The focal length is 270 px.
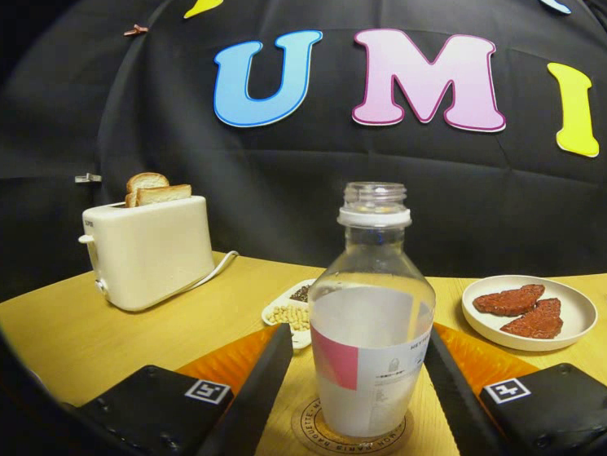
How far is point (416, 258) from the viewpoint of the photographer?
540 mm

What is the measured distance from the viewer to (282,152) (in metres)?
0.59

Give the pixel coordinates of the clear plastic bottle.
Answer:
[371,314]

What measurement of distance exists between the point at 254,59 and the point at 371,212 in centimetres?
70.8

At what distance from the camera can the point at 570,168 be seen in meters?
0.36

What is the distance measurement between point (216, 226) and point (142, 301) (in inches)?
15.50

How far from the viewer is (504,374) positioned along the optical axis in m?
0.07

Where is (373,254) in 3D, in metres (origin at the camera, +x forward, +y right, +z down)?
(0.103, 0.028, 0.012)

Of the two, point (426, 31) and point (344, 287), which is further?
point (426, 31)

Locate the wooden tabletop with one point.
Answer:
(78, 338)

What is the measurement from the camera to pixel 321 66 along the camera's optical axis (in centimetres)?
51.8

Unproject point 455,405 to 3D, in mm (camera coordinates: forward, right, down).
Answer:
(70, 53, 83)

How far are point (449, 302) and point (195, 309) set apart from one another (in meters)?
0.35

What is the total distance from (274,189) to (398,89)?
0.38 m

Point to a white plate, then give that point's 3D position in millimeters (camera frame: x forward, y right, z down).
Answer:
(579, 314), at (188, 350, 144)

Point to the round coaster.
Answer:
[314, 422]

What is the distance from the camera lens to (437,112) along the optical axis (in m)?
0.46

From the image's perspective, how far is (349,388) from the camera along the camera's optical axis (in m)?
0.10

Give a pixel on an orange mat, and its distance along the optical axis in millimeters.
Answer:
[228,359], 111 millimeters

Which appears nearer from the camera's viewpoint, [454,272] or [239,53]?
[454,272]

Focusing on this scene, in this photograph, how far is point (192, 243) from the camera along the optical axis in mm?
439

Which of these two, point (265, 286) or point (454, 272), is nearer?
point (265, 286)

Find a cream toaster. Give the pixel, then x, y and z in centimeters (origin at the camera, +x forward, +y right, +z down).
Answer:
(150, 250), at (35.2, -23.2, 4.0)
